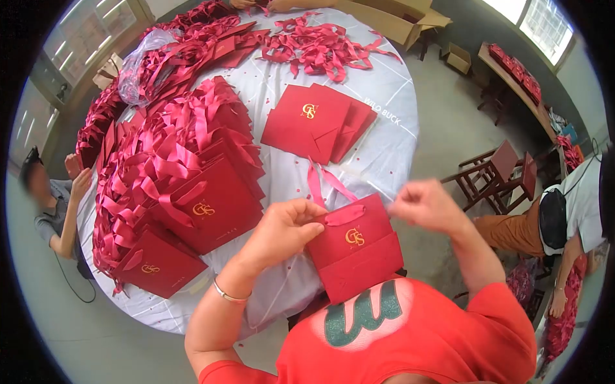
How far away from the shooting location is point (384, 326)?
0.202 m

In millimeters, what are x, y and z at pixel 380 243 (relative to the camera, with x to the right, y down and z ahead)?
(114, 82, 292)

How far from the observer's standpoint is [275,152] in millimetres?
358

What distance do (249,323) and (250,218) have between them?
0.180m

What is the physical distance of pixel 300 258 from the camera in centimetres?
29.6

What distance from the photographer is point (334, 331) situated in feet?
0.740

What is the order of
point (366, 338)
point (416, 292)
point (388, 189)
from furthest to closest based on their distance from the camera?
point (388, 189) > point (416, 292) > point (366, 338)

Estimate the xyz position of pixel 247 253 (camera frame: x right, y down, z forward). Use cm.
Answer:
(-7.3, 7.4, 22.5)

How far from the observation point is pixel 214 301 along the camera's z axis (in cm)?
21.1

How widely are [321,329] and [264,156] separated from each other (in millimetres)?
304

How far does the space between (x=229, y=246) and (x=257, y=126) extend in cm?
24.0

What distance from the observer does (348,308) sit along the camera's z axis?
249mm

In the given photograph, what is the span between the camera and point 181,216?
8.89 inches

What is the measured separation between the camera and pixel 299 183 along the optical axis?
338mm

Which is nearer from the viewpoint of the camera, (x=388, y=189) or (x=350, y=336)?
(x=350, y=336)

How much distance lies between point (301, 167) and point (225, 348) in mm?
341

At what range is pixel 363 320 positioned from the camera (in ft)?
0.739

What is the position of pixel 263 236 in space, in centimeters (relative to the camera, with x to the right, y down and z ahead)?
(-5.3, 5.3, 23.1)

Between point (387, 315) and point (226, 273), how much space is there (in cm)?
22.1

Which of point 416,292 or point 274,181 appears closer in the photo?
point 416,292

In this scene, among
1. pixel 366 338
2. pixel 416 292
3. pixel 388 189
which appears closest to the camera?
pixel 366 338

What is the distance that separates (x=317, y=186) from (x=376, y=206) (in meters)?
0.104
